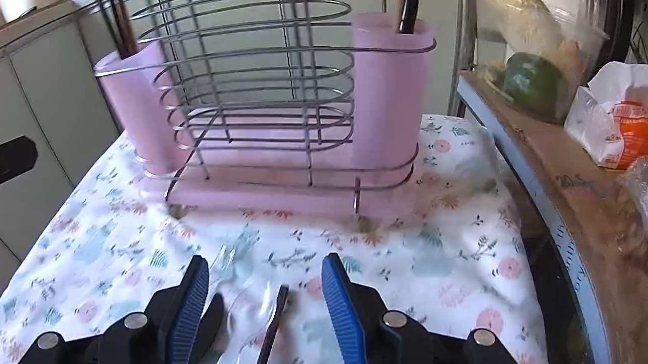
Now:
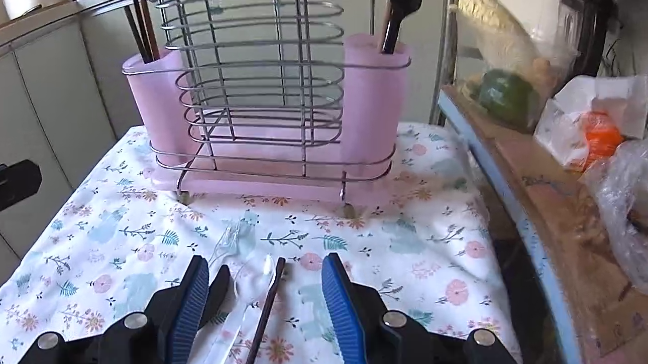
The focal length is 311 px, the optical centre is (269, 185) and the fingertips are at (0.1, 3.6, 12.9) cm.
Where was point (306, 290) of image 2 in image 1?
[313, 325]
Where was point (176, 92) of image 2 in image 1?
[156, 92]
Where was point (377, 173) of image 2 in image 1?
[397, 180]
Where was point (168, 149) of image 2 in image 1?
[154, 157]
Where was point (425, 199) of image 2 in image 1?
[452, 207]
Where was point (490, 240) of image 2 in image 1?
[525, 256]
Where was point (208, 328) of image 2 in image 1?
out of view
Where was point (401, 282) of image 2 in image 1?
[425, 311]
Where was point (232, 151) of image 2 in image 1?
[226, 158]
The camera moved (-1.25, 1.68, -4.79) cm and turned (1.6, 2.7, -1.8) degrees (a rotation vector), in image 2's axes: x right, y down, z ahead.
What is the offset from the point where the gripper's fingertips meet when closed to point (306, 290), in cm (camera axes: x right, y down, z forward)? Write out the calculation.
Same point in image 1: (313, 325)
Lens distortion: too large to triangulate
Depth ≈ 24.7 cm
Right of the camera ≈ 3.1 cm
Down from the camera ≈ 8.8 cm
Offset = (right, down, depth) − fingertips = (3.1, 8.8, 24.7) − (0.1, 3.6, 12.9) = (3.0, 5.2, 11.8) cm
Would the fingertips close on that exact spot? no
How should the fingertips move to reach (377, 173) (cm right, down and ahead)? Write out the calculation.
Same point in image 1: (397, 180)
Lens distortion: small
Corrected for the turn = (397, 180) rotated by (-1.6, -2.7, 1.8) degrees = (380, 192)
Parallax in y = 192 − 173 = 19 px
Pixels from centre = 192 − 185 = 7 px
Depth = (focal length × move down − pixels from centre × move ahead) ÷ parallax = (311 × 1.68 − 7 × (-4.79)) ÷ 19 = (522.48 − (-33.53)) ÷ 19 = 556.01 ÷ 19 = 29.3 cm
Right of the camera ≈ 10.7 cm
Down from the camera ≈ -1.2 cm
Offset = (right, down, depth) − fingertips = (10.7, -1.2, 29.3) − (0.1, 3.6, 12.9) = (10.6, -4.8, 16.4) cm
Would the fingertips close on that exact spot? no
